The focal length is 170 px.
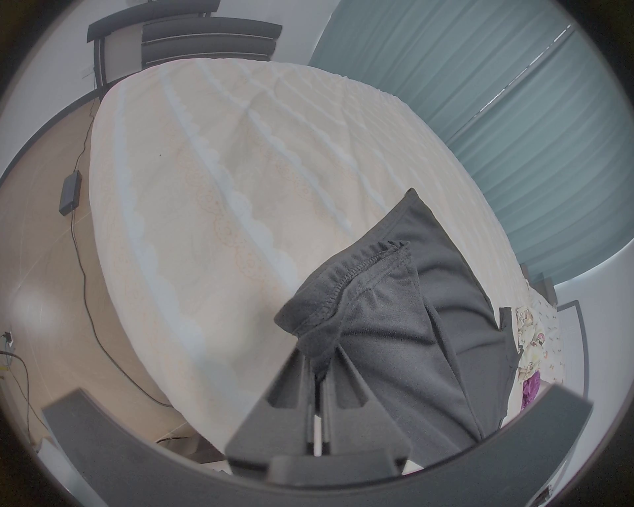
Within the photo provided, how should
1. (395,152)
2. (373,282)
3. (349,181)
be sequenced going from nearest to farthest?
1. (373,282)
2. (349,181)
3. (395,152)

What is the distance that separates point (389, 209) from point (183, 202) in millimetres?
213

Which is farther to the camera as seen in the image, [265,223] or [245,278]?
[265,223]

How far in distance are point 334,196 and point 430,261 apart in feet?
0.46

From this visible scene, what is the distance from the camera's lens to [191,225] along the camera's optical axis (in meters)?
0.10

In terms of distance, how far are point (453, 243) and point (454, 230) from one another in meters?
0.07

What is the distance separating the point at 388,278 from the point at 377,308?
32 millimetres

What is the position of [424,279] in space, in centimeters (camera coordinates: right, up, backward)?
(12.4, -3.0, -17.5)

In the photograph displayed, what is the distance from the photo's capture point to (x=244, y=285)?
106 mm

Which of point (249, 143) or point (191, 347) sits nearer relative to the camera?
point (191, 347)

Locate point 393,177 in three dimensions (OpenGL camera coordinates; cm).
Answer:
(12.0, 11.9, -23.9)

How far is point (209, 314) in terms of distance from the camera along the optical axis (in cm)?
9.1

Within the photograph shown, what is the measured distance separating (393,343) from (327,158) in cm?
20.5

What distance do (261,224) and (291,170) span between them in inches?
2.75

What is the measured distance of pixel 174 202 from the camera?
102 mm

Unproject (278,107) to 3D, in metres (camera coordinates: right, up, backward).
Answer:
(-0.055, 0.214, -0.201)

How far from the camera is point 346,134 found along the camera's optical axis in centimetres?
23.7

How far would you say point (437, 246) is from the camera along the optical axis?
0.20 m

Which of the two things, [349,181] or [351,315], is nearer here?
[351,315]

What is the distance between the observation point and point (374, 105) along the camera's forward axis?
0.43m

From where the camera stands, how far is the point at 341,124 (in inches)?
9.77

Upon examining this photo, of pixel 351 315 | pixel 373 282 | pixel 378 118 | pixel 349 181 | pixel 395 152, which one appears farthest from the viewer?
pixel 378 118

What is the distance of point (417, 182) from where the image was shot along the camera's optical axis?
10.67 inches
